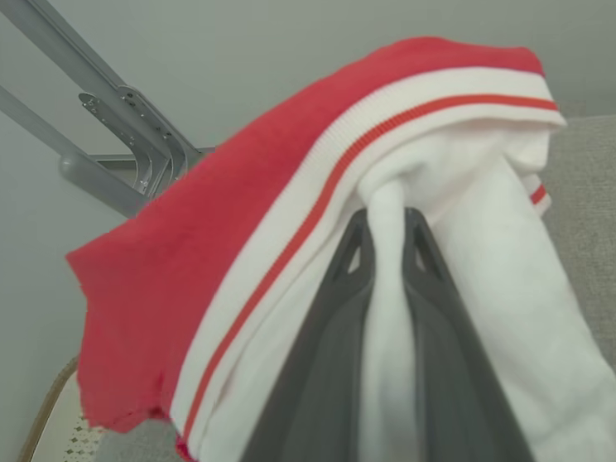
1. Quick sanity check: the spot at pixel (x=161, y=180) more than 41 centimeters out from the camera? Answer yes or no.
Yes.
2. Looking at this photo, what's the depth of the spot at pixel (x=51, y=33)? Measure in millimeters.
About 580 millimeters.
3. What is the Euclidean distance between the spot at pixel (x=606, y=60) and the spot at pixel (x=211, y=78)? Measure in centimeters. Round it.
About 53 centimeters.
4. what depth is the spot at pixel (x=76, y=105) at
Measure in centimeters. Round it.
About 65 centimeters.
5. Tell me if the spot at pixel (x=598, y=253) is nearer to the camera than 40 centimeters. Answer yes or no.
Yes.
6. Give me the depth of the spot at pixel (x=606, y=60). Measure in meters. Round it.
About 0.42 meters.
